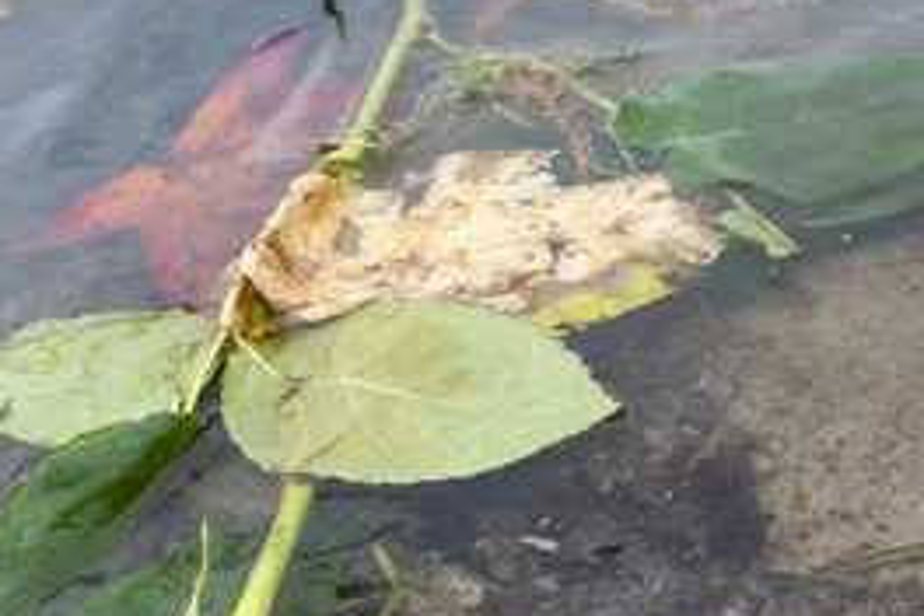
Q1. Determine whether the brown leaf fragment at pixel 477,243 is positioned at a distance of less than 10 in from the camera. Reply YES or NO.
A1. NO

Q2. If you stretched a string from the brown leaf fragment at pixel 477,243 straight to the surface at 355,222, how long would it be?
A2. roughly 1.1 in

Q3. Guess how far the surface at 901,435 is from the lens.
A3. 17.2 in, roughly.

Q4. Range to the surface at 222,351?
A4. It's roughly 18.5 in from the lens.

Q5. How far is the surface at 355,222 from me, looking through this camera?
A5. Roughly 19.6 in.

